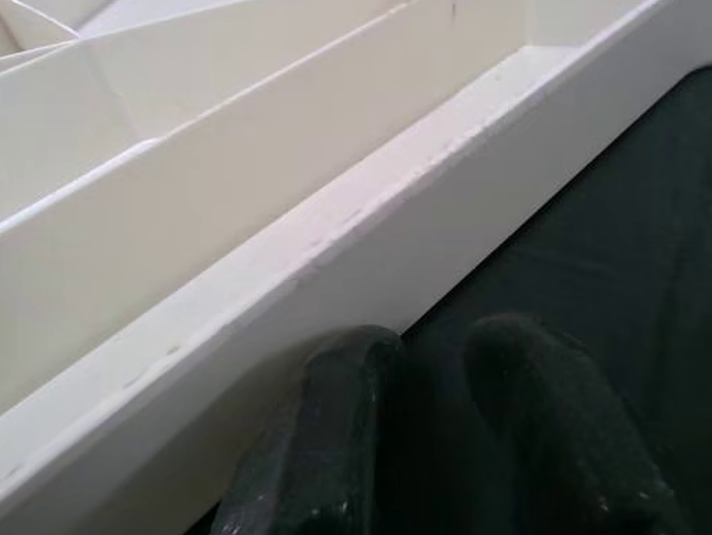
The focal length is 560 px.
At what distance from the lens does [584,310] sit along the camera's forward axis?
11.5 centimetres

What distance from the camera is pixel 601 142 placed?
138mm

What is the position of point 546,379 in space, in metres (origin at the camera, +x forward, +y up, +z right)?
(0.069, -0.014, 0.024)

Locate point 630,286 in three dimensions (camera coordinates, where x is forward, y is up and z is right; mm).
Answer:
(118, -4, 60)

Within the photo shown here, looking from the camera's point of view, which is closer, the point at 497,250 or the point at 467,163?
the point at 467,163

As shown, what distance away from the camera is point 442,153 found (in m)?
0.086

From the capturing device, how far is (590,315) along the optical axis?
114mm

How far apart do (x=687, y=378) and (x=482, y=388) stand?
47 mm

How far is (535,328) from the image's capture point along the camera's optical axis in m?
0.081

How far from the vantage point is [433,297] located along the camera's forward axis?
0.364 feet

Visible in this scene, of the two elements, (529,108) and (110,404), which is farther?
(529,108)

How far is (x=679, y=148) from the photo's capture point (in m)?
0.149

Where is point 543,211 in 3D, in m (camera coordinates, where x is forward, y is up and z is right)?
(0.136, 0.014, 0.046)

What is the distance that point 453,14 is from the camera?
16.6cm

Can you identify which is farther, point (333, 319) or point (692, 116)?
point (692, 116)

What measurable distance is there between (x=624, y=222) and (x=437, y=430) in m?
0.073

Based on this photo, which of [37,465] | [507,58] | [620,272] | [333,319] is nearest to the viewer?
[37,465]

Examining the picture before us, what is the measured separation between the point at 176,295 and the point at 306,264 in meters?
0.057

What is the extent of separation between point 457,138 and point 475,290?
0.043 meters

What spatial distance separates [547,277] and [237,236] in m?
0.072

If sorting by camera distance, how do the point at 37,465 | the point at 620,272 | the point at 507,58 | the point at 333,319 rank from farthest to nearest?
1. the point at 507,58
2. the point at 620,272
3. the point at 333,319
4. the point at 37,465

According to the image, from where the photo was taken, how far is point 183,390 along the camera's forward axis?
0.233 ft
